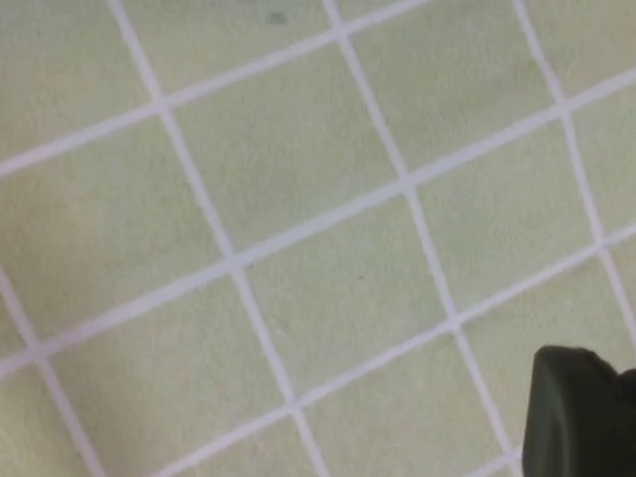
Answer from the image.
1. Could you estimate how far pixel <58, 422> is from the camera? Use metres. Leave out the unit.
0.194
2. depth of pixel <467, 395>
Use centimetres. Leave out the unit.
22.3
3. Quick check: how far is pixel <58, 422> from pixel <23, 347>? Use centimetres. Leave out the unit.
1.9
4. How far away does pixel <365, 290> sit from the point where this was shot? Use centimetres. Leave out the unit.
21.3
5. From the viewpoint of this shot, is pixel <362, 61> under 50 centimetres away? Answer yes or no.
yes
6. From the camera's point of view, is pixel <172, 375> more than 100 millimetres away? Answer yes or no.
yes
